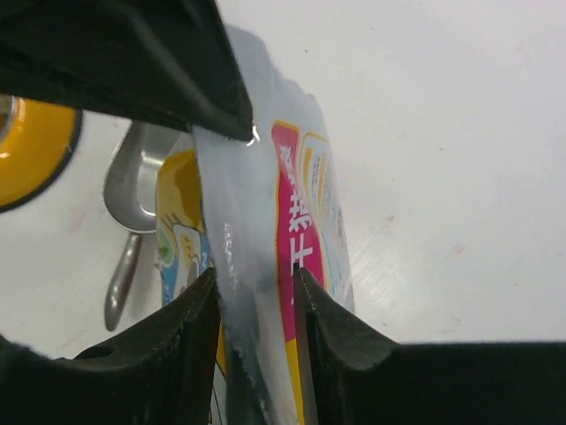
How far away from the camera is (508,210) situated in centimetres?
44.3

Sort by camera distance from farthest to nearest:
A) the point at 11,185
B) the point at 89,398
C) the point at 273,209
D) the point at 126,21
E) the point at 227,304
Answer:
the point at 11,185 > the point at 273,209 > the point at 227,304 > the point at 126,21 > the point at 89,398

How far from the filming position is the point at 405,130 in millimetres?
437

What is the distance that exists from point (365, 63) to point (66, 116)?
31.6 centimetres

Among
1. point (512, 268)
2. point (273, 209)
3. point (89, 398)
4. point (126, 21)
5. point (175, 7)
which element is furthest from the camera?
point (512, 268)

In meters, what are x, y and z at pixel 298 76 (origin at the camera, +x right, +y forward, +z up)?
(0.017, 0.429, 0.145)

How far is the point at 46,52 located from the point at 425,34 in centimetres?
45.7

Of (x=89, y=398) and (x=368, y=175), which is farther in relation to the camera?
(x=368, y=175)

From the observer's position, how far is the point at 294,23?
1.414 feet

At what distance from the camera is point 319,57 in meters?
0.43

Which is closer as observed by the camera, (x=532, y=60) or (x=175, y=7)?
(x=175, y=7)

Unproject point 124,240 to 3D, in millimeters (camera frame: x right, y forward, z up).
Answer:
(-164, 406, -29)

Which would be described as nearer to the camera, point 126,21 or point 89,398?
point 89,398

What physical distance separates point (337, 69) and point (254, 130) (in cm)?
33.2

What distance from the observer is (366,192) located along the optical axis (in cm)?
43.0

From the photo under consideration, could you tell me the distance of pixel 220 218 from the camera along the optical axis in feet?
0.40

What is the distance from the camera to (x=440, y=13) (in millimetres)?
446

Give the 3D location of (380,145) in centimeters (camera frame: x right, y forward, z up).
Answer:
(10.5, 43.3, 7.2)

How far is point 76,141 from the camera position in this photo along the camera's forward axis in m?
0.40

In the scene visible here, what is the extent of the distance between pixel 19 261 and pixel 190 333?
391 millimetres

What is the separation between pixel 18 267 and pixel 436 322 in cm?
44.3

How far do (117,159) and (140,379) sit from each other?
360mm

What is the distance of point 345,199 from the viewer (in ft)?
1.40
